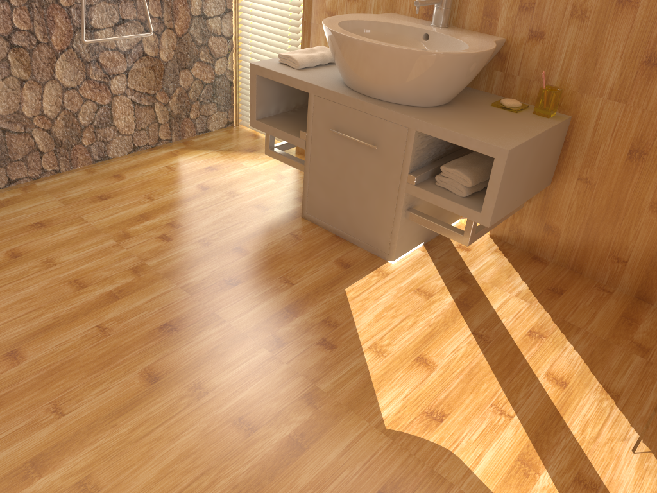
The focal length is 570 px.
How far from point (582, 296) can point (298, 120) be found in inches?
52.1

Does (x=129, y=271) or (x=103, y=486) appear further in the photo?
(x=129, y=271)

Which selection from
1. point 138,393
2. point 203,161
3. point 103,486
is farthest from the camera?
point 203,161

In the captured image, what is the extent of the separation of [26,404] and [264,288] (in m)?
0.79

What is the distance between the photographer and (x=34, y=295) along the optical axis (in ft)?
6.02

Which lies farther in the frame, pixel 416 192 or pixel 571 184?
pixel 571 184

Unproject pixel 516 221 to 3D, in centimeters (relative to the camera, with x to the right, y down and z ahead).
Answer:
(76, -10, 230)

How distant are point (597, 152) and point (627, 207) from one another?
220 millimetres

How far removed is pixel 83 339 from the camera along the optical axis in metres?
1.68

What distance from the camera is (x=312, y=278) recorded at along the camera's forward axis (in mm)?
2037

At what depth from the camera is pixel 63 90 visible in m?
2.41

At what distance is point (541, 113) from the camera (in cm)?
198

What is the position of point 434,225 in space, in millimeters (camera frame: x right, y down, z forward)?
(373, -73, 1997)

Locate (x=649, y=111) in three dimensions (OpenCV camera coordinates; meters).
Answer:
(1.04, -0.44, 1.85)

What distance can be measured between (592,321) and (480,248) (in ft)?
1.72

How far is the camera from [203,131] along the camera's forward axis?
3.07 metres

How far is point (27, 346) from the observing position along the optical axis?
1636mm

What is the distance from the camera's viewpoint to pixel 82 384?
5.03 feet

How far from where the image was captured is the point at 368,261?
2.16m

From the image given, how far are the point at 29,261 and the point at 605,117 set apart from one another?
2.05 metres

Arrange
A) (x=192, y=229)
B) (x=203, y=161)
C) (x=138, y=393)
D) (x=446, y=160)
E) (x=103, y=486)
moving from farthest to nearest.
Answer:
(x=203, y=161) > (x=192, y=229) > (x=446, y=160) > (x=138, y=393) > (x=103, y=486)

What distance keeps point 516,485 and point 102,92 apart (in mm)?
2263

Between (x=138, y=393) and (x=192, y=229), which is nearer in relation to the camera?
(x=138, y=393)
